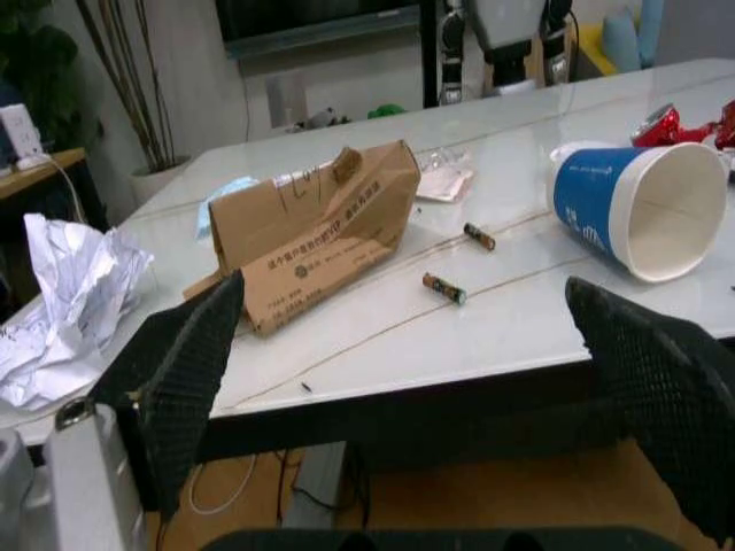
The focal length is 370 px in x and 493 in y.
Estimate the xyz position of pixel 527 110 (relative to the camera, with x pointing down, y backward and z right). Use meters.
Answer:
(-0.262, -0.795, 0.350)

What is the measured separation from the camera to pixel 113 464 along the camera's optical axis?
0.190ft

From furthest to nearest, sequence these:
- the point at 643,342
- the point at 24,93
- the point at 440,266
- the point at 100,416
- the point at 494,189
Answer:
1. the point at 24,93
2. the point at 494,189
3. the point at 440,266
4. the point at 643,342
5. the point at 100,416

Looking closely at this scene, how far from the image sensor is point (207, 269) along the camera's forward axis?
1.448 ft

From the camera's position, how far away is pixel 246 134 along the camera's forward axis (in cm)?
255.2

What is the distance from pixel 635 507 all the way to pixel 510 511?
1.072 feet

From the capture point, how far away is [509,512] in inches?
40.38

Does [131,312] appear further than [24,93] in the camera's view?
No

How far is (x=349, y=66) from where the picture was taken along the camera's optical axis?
2449mm

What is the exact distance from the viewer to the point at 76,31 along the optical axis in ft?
7.652

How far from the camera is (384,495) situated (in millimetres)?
1112

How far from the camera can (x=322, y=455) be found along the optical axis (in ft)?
3.846

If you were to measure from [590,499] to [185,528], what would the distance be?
1181 mm

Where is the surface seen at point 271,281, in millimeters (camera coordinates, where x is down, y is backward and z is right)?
(6, -344, -86)

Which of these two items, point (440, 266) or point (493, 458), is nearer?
point (440, 266)

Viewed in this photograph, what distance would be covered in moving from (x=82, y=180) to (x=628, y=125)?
1860 mm

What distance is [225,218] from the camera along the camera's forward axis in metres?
0.345

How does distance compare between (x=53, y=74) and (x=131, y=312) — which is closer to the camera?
(x=131, y=312)

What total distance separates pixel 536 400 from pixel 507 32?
92.8 cm

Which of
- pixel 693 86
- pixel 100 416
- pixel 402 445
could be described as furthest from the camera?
pixel 402 445

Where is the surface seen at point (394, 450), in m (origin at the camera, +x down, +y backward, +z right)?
(0.401, -1.122, 0.090)

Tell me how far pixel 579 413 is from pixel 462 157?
794mm
